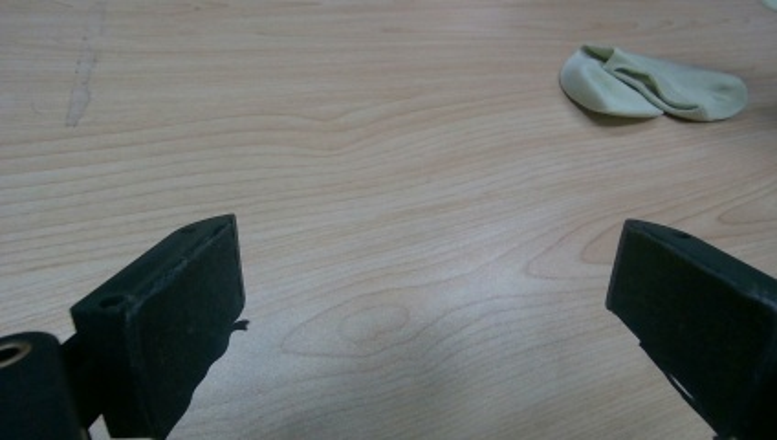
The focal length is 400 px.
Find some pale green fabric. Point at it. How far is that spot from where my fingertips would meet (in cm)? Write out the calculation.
Where the fingertips would meet: at (422, 246), depth: about 11.4 cm
Pale green fabric: at (697, 94), depth: about 27.8 cm
Ahead = object depth - fingertip depth = 27.8 - 11.4 = 16.4 cm
Right of the fingertips: about 20.8 cm
Down from the fingertips: about -9.6 cm
Distance = sqrt(ahead^2 + right^2 + down^2) = sqrt(16.4^2 + 20.8^2 + (-9.6)^2) = 28.2 cm
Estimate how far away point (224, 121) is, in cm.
20.6
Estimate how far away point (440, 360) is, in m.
0.133
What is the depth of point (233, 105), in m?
0.216
